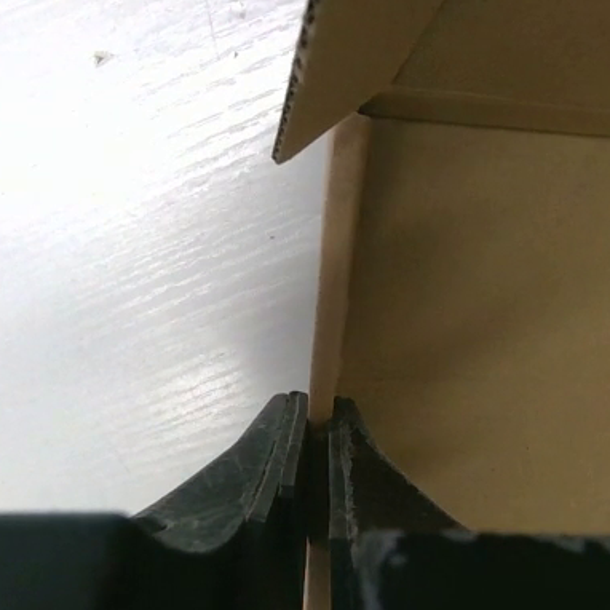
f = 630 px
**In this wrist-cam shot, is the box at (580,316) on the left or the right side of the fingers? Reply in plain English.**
right

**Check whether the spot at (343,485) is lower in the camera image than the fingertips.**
Yes.

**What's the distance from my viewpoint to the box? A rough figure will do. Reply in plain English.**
Depth: 0.17 metres.

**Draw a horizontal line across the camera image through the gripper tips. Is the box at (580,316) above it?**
Yes.

